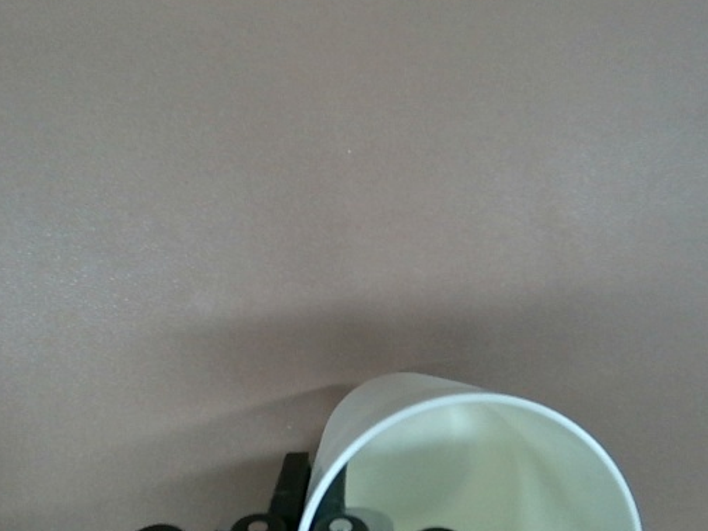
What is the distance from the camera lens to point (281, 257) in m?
0.211

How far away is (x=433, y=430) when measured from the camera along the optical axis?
0.192 meters

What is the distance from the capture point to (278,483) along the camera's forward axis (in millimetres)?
139

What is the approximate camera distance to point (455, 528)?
188mm

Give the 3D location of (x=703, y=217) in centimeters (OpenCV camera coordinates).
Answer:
(15.5, -2.1, 24.4)

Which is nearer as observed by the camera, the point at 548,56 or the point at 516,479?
the point at 516,479

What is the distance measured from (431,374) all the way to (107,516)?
0.436 feet

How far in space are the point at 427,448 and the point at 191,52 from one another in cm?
17.3

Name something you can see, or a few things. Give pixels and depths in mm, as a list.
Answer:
- held cup (483, 506): 185 mm

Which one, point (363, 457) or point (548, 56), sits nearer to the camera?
point (363, 457)

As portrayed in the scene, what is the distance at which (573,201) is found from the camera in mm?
234

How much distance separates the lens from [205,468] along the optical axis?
199 mm

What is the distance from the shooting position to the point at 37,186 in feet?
0.649

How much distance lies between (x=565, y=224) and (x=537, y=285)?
0.029m

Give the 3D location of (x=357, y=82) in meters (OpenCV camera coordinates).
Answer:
(0.001, -0.073, 0.222)

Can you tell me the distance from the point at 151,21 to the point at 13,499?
0.183 metres

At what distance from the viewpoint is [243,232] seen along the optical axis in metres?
0.209

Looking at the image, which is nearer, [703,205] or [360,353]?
[360,353]
